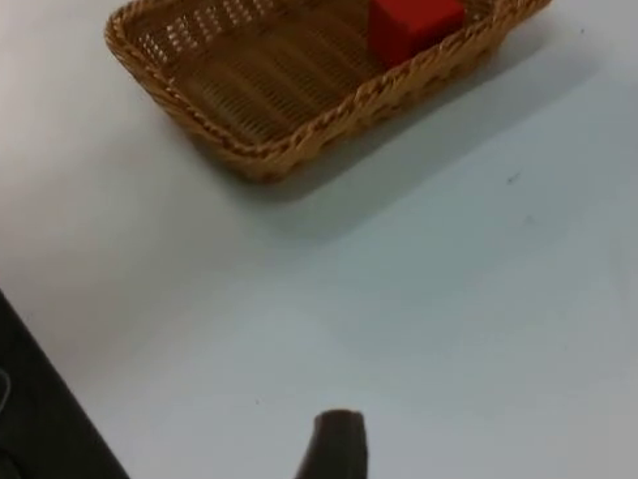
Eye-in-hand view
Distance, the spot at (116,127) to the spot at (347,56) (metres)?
Straight line: 0.181 metres.
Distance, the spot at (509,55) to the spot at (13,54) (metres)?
Straight line: 0.396 metres.
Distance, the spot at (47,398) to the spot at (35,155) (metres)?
Straight line: 0.832 metres.
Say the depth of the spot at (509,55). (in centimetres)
62.5 centimetres, roughly.
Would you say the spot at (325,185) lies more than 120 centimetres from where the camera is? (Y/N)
N
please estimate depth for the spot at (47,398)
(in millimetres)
It's roughly 1305 millimetres from the lens.
